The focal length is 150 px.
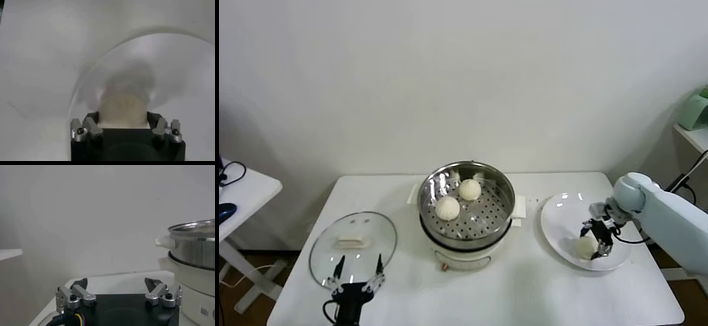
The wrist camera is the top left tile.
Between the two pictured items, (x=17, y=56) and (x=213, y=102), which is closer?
(x=213, y=102)

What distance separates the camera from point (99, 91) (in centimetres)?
23.2

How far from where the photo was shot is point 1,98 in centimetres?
24.9

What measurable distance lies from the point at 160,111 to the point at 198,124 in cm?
6.9

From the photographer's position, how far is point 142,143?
0.140 m

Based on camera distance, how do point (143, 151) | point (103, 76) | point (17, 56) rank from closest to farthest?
point (143, 151) < point (103, 76) < point (17, 56)

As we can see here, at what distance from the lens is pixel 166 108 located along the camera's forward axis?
0.770 feet

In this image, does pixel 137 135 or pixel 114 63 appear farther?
pixel 114 63

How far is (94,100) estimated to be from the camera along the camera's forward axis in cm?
23.2

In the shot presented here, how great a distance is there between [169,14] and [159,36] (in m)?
0.060

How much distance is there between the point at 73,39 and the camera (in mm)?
252

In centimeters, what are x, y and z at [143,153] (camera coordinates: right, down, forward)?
(3.2, 6.4, 12.6)

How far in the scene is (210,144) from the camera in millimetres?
230

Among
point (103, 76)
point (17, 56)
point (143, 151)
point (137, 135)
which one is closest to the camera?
point (143, 151)

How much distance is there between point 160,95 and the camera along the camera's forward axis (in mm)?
235

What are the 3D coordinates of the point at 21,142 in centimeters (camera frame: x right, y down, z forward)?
(-14.1, 10.2, 24.4)

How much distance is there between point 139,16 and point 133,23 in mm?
17

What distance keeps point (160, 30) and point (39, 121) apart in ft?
0.844

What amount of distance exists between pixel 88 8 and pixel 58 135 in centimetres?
22.1

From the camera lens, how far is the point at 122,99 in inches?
9.73

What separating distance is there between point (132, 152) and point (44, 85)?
0.185 metres

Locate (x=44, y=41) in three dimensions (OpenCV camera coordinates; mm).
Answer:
(-106, -66, 252)

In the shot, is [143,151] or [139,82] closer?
[143,151]
